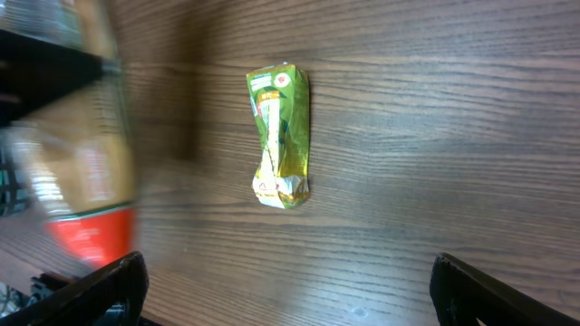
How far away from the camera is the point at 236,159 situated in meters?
0.351

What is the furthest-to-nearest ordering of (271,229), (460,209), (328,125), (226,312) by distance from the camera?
(226,312)
(271,229)
(328,125)
(460,209)

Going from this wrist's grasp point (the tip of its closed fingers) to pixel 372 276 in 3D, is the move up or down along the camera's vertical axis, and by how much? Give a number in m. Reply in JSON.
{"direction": "down", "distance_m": 0.081}

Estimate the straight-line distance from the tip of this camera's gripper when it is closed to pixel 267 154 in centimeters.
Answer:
18.8

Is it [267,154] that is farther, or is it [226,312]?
[226,312]

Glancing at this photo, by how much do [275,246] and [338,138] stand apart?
143 millimetres

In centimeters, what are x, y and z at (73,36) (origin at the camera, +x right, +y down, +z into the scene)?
(-16.6, -9.7, 22.6)

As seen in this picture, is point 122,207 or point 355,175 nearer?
point 122,207

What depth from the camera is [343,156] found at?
300mm

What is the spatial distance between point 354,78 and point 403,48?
51 millimetres

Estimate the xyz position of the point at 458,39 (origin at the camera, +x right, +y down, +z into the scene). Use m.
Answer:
(0.148, -0.106, 0.253)

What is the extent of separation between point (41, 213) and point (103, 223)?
40.2 cm

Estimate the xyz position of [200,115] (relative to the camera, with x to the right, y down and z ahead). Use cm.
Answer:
(-10.9, -5.8, 36.8)

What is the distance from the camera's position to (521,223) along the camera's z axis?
243 mm

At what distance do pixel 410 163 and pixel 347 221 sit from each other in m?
0.085

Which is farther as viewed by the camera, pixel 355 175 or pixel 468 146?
pixel 355 175

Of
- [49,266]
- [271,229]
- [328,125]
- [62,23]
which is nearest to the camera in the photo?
[62,23]

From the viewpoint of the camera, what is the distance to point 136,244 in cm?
43.2

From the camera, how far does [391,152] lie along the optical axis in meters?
0.281

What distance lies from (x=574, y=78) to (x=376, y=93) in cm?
14.7

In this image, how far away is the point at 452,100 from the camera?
25.8 cm

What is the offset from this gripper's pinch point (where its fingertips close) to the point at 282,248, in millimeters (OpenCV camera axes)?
(-5, 64, 239)

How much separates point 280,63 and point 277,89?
0.060 m

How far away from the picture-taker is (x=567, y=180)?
0.230m

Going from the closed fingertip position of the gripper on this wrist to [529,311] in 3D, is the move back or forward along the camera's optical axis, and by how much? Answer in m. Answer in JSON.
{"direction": "back", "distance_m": 0.035}

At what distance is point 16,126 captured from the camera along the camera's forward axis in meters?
0.212

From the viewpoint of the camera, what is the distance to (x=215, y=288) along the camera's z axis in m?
0.376
